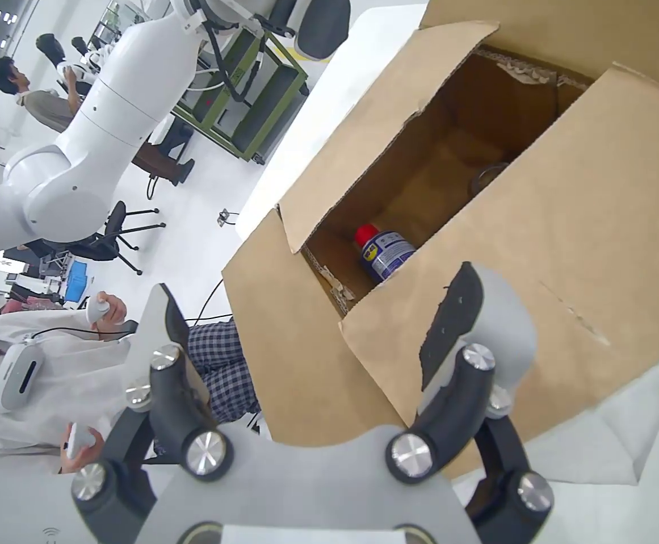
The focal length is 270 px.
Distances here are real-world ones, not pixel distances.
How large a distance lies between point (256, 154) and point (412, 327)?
1906mm

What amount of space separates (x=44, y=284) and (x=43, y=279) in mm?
81

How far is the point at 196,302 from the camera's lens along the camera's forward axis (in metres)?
1.940

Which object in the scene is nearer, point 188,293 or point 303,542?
point 303,542

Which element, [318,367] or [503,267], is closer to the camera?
[503,267]

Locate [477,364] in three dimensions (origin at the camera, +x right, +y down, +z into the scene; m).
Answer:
(0.039, 0.025, 0.072)

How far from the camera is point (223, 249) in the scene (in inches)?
75.03

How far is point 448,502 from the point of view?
0.167 feet

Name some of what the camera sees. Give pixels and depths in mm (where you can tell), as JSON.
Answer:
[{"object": "small ring", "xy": [489, 176]}, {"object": "red cap", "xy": [366, 234], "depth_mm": 351}]

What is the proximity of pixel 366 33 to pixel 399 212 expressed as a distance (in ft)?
1.489

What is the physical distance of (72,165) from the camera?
292 mm

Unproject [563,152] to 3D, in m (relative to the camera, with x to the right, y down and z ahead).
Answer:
(0.142, -0.072, 0.155)

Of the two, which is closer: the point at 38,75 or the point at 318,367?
the point at 318,367

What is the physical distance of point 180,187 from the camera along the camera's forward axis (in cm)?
260.1

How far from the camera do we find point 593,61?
15.2cm

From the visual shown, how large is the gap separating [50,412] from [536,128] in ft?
3.423

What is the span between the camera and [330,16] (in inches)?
8.80

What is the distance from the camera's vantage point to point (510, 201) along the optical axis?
16.8 centimetres
